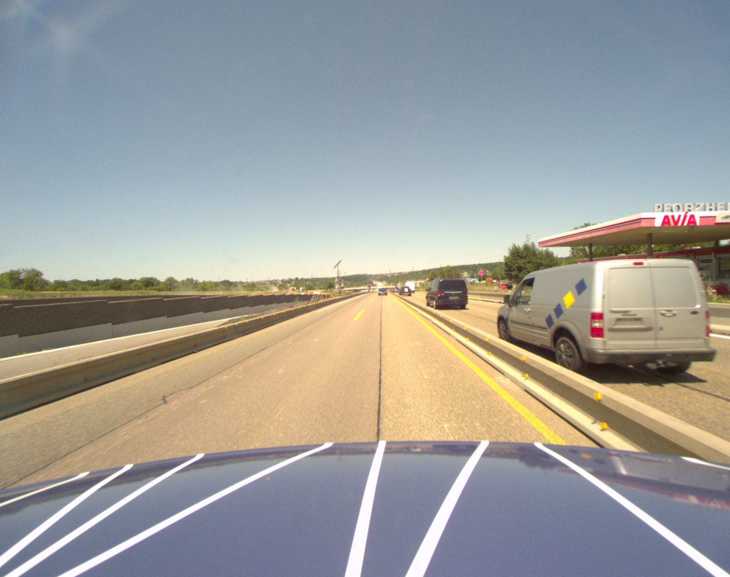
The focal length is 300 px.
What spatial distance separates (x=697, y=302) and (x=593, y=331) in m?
1.10

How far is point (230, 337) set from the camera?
413 inches

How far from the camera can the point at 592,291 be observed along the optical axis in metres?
4.18

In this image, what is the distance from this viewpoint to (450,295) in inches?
655

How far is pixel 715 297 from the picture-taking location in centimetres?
310

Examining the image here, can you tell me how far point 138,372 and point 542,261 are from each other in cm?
6260

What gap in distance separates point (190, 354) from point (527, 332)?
329 inches

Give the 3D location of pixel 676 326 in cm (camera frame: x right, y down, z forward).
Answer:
(344, 42, 314)

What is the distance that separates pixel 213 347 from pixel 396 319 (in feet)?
26.0

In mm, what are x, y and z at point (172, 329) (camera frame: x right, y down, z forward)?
(-27580, 5923, 45431)

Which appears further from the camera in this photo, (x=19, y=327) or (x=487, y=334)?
(x=19, y=327)

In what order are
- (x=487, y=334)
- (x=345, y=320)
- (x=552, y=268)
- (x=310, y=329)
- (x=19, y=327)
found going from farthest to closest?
(x=552, y=268) → (x=19, y=327) → (x=345, y=320) → (x=310, y=329) → (x=487, y=334)

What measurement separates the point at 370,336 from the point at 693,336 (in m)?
7.68

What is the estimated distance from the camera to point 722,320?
310cm

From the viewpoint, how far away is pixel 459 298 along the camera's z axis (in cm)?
1661

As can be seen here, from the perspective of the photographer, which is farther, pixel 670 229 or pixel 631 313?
pixel 670 229

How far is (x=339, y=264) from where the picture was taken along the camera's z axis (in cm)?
5041

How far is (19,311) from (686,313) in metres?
48.4

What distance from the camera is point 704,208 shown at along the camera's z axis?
17003 mm

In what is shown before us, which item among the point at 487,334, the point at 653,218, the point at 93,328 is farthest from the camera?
the point at 93,328

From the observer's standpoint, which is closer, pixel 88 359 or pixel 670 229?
pixel 670 229

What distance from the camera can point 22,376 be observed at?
62.8 feet

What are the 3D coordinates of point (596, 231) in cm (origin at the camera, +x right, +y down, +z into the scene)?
(1683, -409, 2102)
